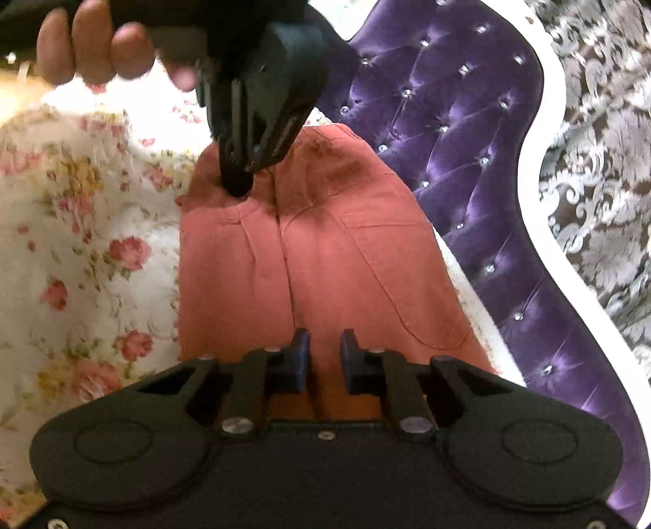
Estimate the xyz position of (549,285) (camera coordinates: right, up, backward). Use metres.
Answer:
(0.344, -0.018, -0.387)

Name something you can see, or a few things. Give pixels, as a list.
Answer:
- pants [326, 265]

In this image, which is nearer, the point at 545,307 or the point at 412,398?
the point at 412,398

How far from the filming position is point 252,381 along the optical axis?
0.076 meters

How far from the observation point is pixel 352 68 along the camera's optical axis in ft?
1.674

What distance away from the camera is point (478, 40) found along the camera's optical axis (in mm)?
419

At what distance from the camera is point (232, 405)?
0.209 feet

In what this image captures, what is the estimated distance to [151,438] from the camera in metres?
0.047

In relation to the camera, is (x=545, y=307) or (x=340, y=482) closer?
(x=340, y=482)

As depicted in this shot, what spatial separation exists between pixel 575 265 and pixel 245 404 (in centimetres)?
55.7

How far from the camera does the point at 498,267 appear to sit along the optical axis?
0.440 metres

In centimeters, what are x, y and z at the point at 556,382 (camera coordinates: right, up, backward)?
(34.0, -16.2, -34.0)

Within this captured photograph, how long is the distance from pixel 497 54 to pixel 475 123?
0.576ft

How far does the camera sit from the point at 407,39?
46.9cm

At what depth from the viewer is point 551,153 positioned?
41.1 centimetres

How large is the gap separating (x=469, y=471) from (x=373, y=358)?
58mm

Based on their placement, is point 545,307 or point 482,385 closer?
point 482,385

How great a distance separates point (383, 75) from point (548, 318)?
53.1cm
